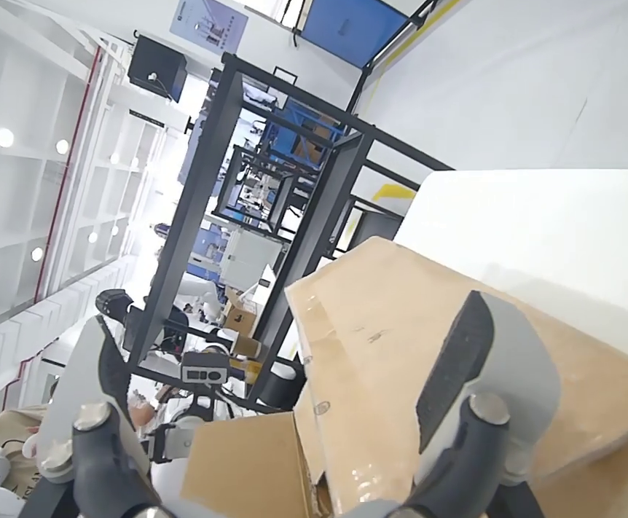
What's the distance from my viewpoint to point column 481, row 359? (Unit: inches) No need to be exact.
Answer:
It's about 3 in away.
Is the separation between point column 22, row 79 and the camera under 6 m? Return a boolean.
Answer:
True
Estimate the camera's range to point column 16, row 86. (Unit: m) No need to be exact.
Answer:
It's 3.80 m away.
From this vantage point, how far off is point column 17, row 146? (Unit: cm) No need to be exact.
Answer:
It's roughly 404 cm from the lens.
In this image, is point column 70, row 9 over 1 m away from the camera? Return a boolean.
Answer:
True
